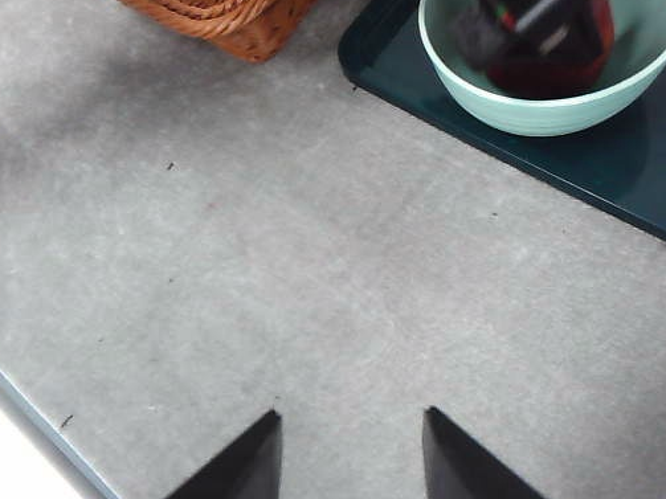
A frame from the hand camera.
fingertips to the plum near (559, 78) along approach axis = 198 millimetres
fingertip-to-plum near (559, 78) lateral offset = Right by 100 millimetres
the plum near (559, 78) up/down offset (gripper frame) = Up by 61 millimetres
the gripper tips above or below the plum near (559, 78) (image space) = Below
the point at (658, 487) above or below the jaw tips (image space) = Below
